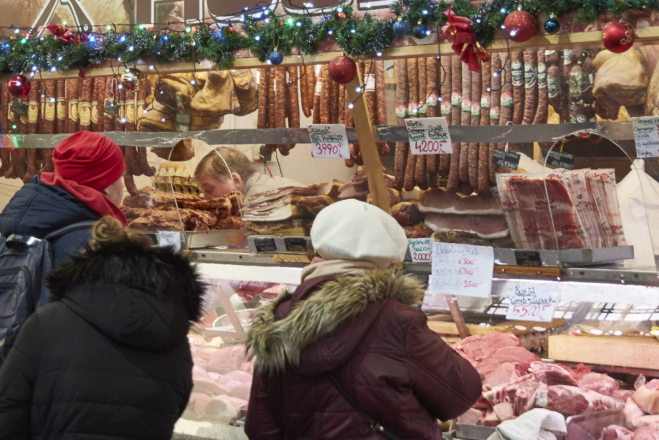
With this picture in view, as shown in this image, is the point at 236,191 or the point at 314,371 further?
the point at 236,191

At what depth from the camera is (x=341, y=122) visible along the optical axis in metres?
4.64

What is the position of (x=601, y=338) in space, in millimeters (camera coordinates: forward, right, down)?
(4017, 1254, 546)

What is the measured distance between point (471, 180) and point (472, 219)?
0.65 ft

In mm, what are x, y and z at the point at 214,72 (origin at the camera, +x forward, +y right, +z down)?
(4940, -629, -806)

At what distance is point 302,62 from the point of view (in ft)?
13.5

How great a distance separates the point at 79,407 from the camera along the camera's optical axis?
263 centimetres

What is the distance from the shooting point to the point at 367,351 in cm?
267

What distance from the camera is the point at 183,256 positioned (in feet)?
9.37

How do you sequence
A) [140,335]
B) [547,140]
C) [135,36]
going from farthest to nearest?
[135,36], [547,140], [140,335]

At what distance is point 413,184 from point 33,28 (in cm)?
237

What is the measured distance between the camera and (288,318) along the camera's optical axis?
2713mm

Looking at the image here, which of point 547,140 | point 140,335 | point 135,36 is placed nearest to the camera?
point 140,335

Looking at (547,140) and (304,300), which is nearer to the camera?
(304,300)

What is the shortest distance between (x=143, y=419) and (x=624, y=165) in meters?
2.42

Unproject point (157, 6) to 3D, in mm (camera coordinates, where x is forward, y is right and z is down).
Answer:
(5033, -954, -1185)

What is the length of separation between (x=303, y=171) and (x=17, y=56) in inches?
92.2

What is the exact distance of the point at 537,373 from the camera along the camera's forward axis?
12.8 ft

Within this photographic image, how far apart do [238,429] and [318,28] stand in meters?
1.90

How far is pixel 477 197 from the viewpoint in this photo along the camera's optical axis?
13.7 feet

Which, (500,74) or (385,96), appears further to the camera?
(385,96)

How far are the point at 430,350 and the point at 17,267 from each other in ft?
5.09

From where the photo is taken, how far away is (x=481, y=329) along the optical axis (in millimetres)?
4411
